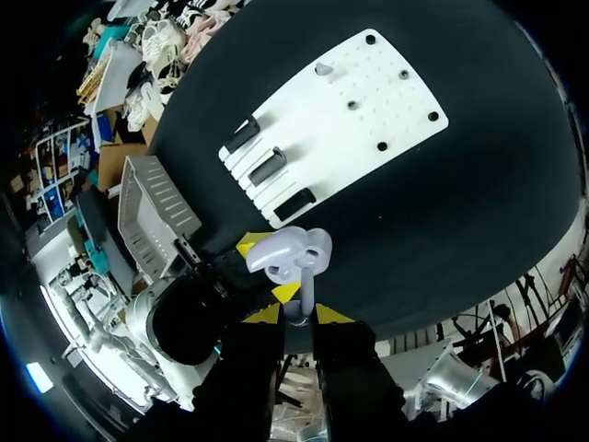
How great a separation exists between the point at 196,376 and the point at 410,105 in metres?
0.475

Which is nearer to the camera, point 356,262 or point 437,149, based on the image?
point 437,149

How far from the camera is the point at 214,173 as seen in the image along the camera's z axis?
30.6cm

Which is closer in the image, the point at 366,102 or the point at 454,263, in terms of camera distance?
the point at 366,102

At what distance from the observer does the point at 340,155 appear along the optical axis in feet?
0.738

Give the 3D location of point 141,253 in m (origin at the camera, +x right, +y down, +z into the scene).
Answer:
(-0.512, 0.073, 0.477)

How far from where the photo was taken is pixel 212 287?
0.167m

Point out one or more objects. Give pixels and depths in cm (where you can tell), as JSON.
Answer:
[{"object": "open case", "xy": [287, 253], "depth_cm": 10.8}, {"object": "earbud", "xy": [304, 293]}]

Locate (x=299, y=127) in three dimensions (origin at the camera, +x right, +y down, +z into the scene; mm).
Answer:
(1, -132, 222)

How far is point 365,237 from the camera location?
0.274 m

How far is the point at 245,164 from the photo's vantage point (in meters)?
0.271

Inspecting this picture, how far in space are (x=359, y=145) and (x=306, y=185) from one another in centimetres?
8.9

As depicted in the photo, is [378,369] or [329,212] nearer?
[378,369]

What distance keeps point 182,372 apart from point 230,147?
0.347m

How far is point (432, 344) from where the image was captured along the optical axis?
0.432 m

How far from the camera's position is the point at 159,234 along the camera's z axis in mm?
472

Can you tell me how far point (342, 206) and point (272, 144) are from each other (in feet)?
0.425

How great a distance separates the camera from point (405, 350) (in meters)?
0.502
